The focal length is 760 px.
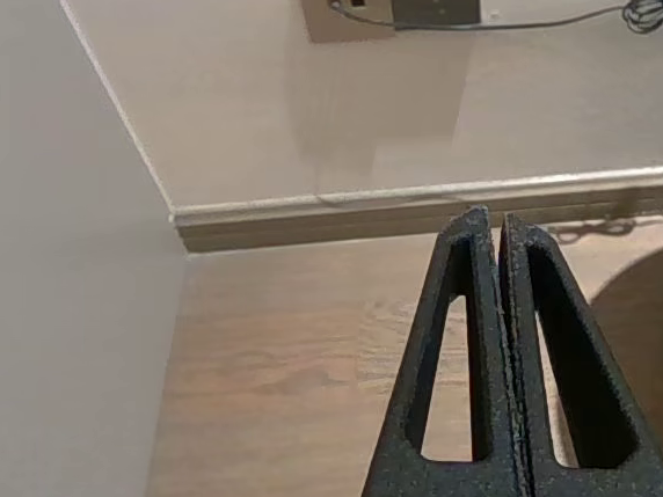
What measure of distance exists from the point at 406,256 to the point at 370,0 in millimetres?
328

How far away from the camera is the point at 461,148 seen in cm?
85.4

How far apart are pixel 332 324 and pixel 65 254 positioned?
1.011 feet

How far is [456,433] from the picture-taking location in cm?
77.5

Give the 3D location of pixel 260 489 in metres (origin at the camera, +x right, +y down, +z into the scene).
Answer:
(-0.069, 0.240, 0.768)

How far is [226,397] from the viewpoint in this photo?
2.766ft

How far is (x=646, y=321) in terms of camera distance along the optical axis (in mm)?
813

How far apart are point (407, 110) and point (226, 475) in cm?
42.2

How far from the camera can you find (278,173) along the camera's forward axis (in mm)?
897

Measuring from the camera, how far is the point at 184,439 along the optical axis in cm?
81.8

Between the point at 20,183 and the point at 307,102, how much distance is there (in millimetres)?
298

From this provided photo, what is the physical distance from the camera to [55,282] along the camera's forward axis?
678 millimetres

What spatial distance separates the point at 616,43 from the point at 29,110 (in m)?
0.542

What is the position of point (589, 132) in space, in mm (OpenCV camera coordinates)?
(289, -130, 827)

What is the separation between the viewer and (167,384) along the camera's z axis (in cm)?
86.7

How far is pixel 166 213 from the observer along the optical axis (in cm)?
92.6

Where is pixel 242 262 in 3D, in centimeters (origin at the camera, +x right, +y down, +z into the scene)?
(-10.6, 1.8, 96.3)

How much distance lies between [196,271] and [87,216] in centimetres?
23.8
